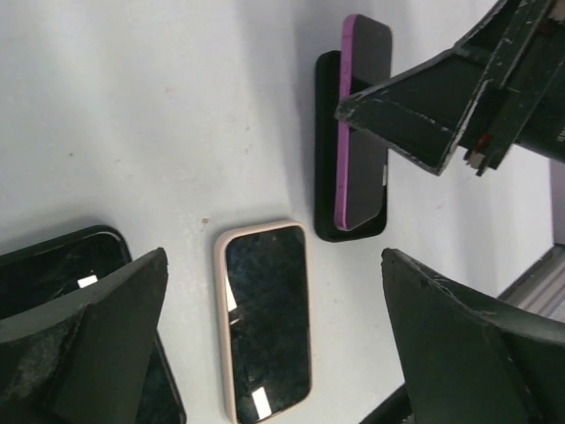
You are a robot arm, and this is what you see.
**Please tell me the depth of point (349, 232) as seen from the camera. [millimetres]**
approx. 326 mm

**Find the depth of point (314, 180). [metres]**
approx. 0.308 m

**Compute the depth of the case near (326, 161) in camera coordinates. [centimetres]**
approx. 30.2 cm

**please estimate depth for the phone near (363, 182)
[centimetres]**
approx. 30.7 cm

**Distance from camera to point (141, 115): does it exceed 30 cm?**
no

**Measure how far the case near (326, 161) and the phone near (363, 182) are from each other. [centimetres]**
approx. 3.5 cm

